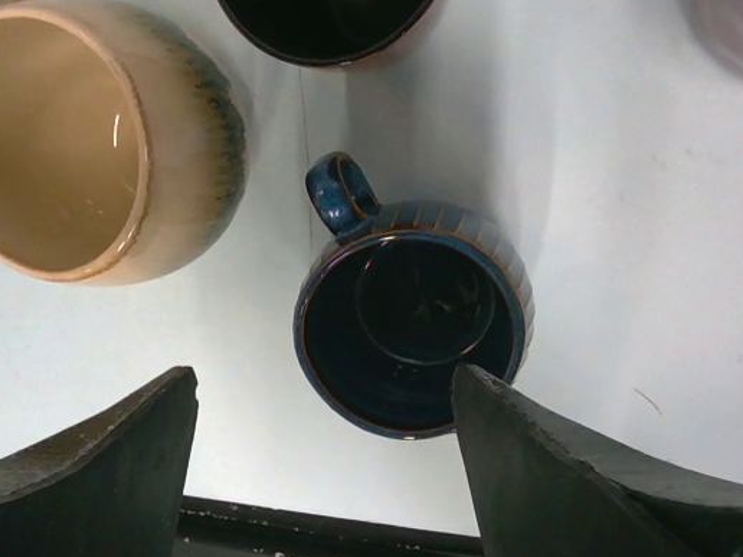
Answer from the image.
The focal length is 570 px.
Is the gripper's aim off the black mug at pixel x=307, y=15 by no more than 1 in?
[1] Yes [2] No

2

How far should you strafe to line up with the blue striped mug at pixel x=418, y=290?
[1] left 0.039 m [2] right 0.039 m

2

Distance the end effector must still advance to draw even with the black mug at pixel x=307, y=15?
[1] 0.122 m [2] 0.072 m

1

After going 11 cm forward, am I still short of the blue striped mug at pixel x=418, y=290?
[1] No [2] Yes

1

